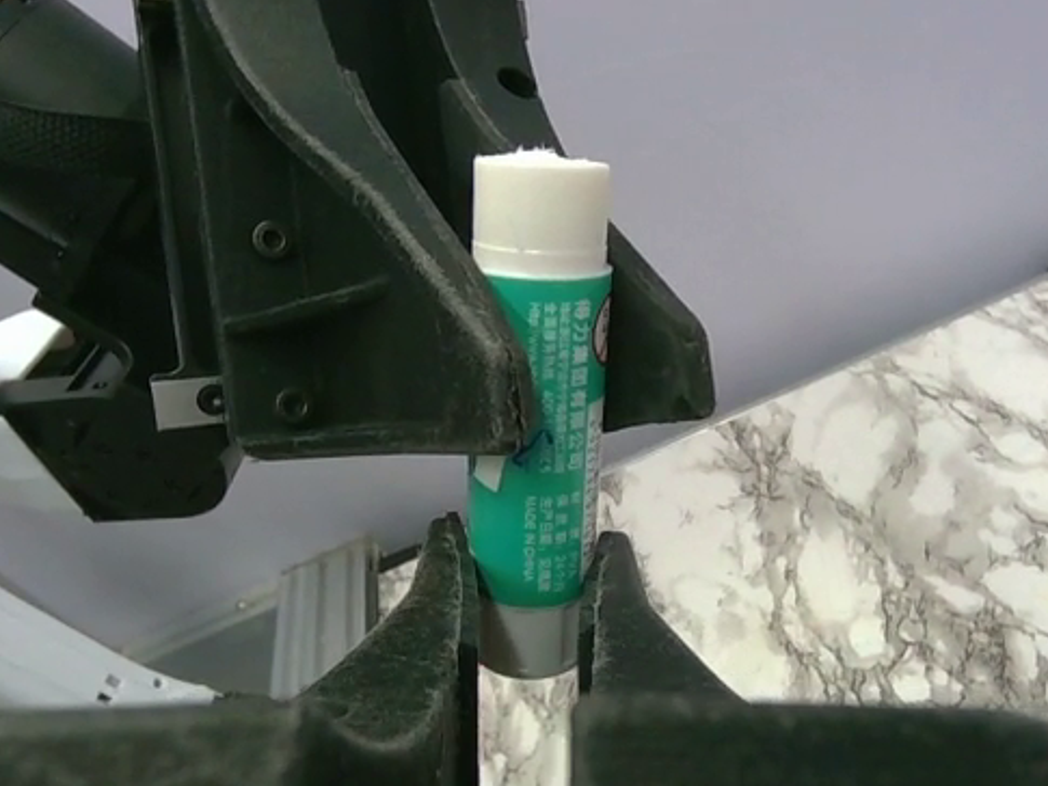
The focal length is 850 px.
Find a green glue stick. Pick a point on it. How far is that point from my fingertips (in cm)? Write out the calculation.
Where the fingertips would meet: pixel (552, 549), depth ≈ 14.9 cm
Green glue stick: pixel (543, 204), depth ≈ 10.4 cm
Ahead = object depth - fingertip depth = 10.4 - 14.9 = -4.5 cm
Right of the fingertips ≈ 0.1 cm
Down from the fingertips ≈ -4.8 cm
Distance = sqrt(ahead^2 + right^2 + down^2) = sqrt((-4.5)^2 + 0.1^2 + (-4.8)^2) = 6.6 cm
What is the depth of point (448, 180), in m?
0.153
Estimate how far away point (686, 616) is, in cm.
61.7
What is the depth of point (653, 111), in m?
0.625
